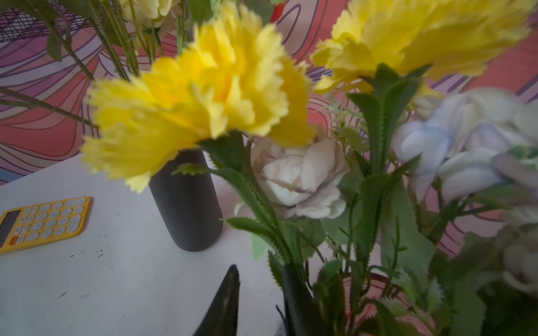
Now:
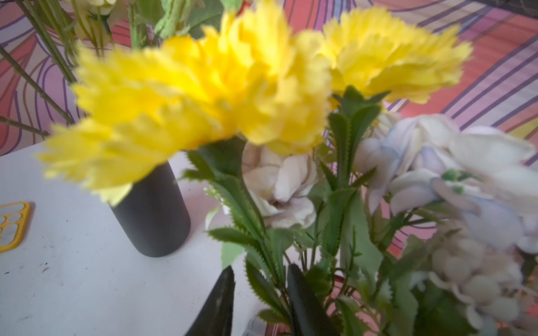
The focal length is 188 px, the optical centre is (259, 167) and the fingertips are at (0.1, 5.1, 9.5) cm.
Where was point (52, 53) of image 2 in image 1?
[116, 64]
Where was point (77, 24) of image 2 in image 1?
[135, 37]
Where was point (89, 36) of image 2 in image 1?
[144, 46]
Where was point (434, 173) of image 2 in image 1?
[495, 151]
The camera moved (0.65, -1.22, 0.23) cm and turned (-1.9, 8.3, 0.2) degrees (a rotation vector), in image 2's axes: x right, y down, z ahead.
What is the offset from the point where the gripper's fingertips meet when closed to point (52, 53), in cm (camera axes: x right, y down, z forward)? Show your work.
Same point in image 1: (116, 64)
Lens distortion: small
Without the rotation = (116, 64) rotated by (1.9, -8.3, -0.2) degrees = (63, 41)
Disparity in y = 41 − 53 = -12 px
Pixels from centre = 41 − 167 = -126 px
Depth = (focal length × move down − pixels from centre × move ahead) / disparity = (188 × (-1.22) − (-126) × 0.23) / (-12) = (-229.36 − (-28.98)) / (-12) = -200.38 / (-12) = 16.7 cm
Right of the camera ≈ -18.5 cm
Down from the camera ≈ -9.5 cm
Offset = (right, down, depth) − fingertips = (-18.5, -9.5, 16.7) − (0.1, 5.1, 9.5) = (-18.6, -14.6, 7.2) cm
If I closed now, would that point be between the fingertips? no
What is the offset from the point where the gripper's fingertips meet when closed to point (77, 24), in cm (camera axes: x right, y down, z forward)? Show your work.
Same point in image 1: (135, 37)
Lens distortion: small, but non-square pixels can throw off triangulation
Depth ≈ 17.5 cm
Right of the camera ≈ -17.0 cm
Down from the camera ≈ -12.5 cm
Offset = (right, down, depth) − fingertips = (-17.0, -12.5, 17.5) − (0.1, 5.1, 9.5) = (-17.1, -17.6, 8.0) cm
If I closed now, would that point be between the fingertips? no
